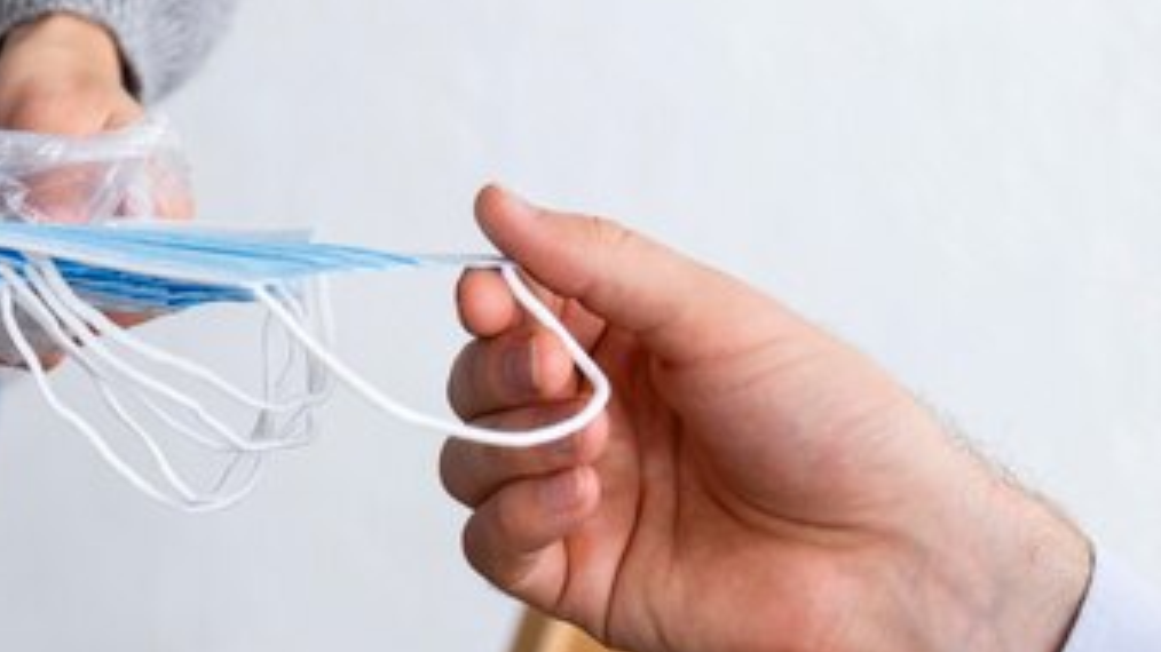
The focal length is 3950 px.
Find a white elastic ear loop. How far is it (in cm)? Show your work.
Pixel: (448, 420)
Edges: (255, 293), (609, 399)
Apparent span = √((609 − 255)² + (399 − 293)²) = 370 px
Actual span ≈ 8.2 cm
Depth = focal length × actual span ÷ apparent span = 3950 × 8.2 ÷ 370 = 87.5 cm
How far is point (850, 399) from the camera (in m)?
0.926
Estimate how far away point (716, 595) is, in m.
0.966
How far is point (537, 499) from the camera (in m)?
0.925
